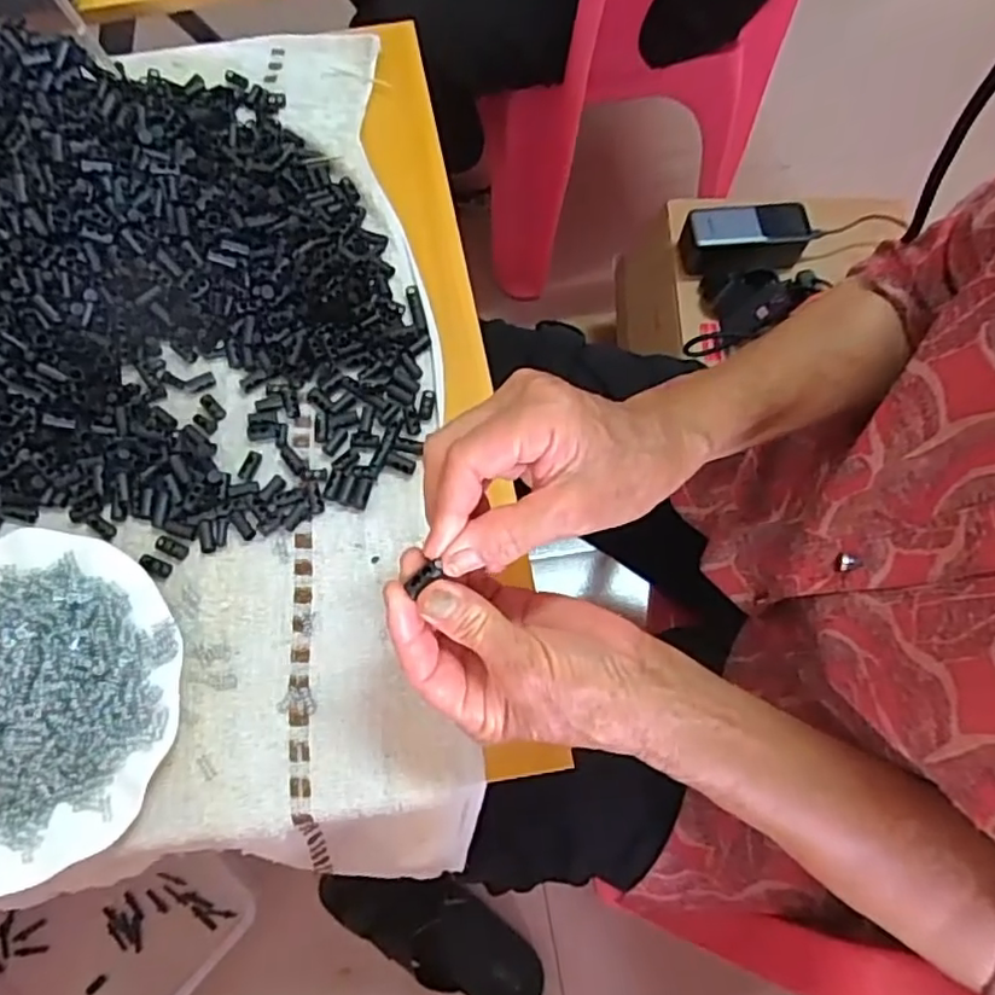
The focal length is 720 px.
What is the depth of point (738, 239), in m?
0.79
